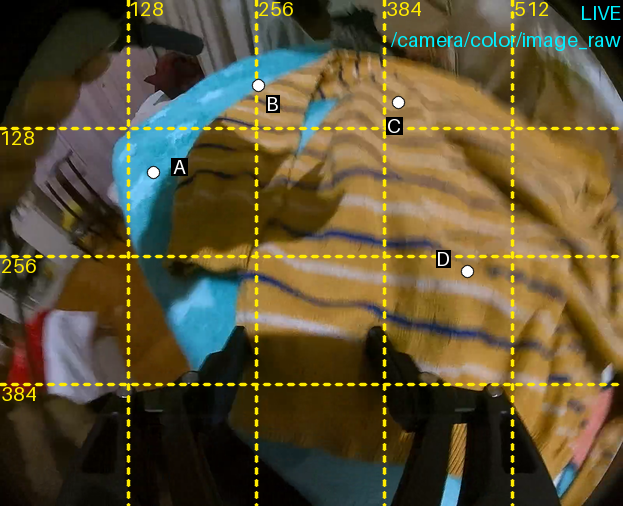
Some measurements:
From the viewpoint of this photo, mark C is 19.6 cm away.
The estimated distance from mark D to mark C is 19.5 cm.
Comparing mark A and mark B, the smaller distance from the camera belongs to mark A.
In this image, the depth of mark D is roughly 11.1 cm.
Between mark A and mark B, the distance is 22.0 cm.
